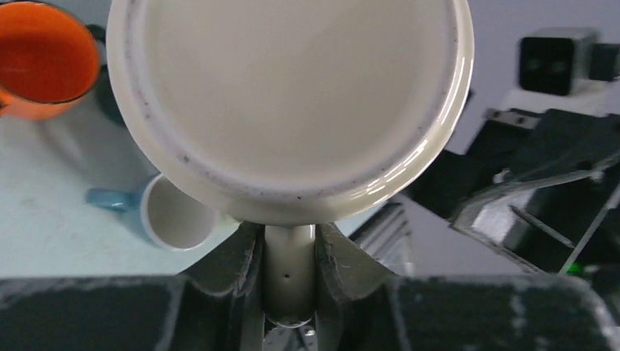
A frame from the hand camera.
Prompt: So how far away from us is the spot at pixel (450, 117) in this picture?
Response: About 98 millimeters

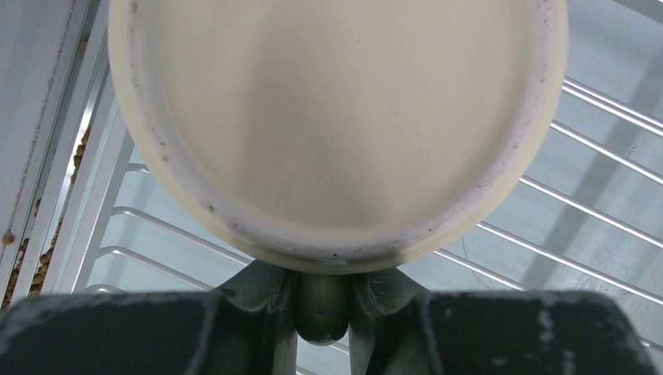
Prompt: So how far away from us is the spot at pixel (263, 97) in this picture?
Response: About 89 millimeters

